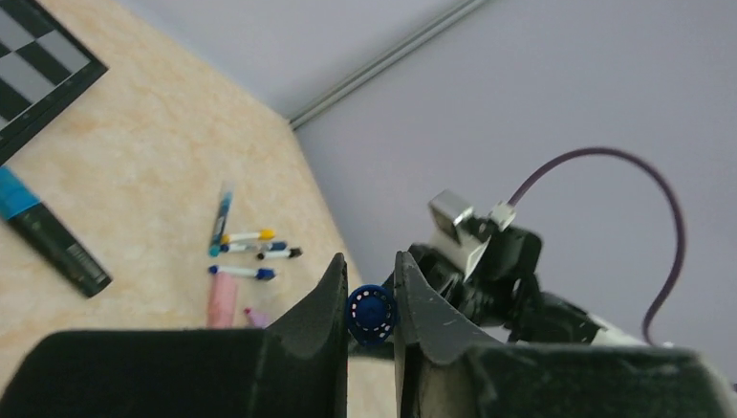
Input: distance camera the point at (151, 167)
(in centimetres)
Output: 44.3 centimetres
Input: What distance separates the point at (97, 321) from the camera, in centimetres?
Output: 30.1 centimetres
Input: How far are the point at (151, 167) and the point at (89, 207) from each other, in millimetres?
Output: 105 millimetres
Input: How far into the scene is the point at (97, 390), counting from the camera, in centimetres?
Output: 3.2 centimetres
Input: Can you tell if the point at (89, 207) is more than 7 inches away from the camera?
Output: Yep
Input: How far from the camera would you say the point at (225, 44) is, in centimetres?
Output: 72.0 centimetres
